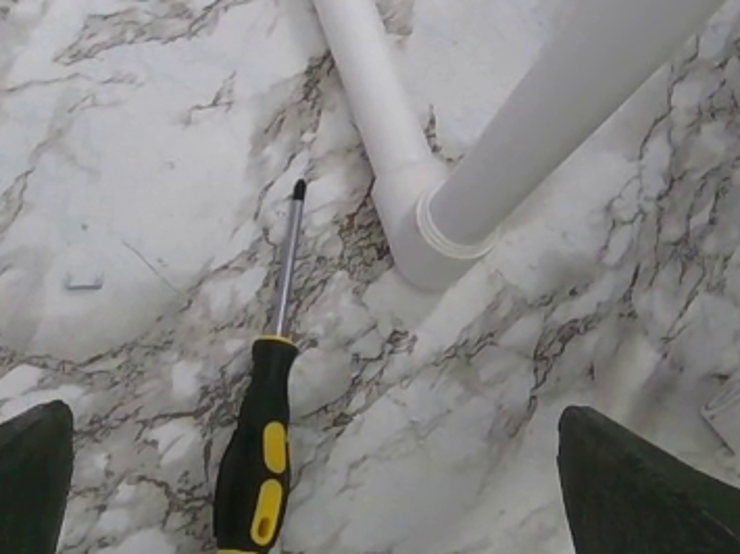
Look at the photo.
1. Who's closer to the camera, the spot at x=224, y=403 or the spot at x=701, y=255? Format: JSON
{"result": "spot at x=224, y=403"}
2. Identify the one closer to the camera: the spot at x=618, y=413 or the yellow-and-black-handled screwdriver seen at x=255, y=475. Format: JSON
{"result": "yellow-and-black-handled screwdriver seen at x=255, y=475"}
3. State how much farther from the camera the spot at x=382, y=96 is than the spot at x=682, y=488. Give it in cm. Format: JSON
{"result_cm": 24.5}
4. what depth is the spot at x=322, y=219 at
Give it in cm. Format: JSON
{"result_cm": 35.1}
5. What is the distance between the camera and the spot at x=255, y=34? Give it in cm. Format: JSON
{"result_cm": 37.3}
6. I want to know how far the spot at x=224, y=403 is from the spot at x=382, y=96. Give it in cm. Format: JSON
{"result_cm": 14.3}
